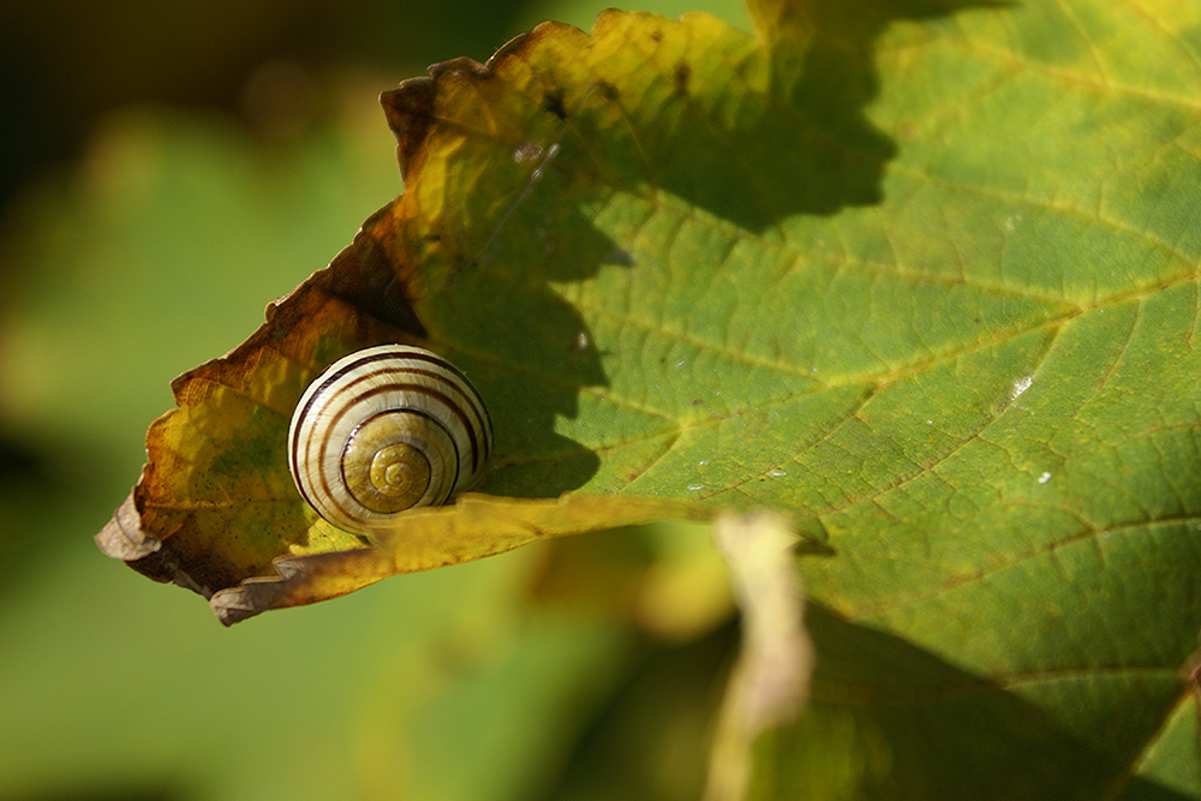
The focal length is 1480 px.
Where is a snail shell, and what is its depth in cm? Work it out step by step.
Position in the image: (387, 436)
Edges: (291, 470), (481, 400)
Apparent span = √((481 − 291)² + (470 − 400)²) = 202 px
True span ≈ 2.0 cm
Depth = focal length × true span ÷ apparent span = 1480 × 2.0 ÷ 202 = 14.7 cm
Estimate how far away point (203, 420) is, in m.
0.139
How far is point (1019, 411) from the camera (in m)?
0.139
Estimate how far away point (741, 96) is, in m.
0.151
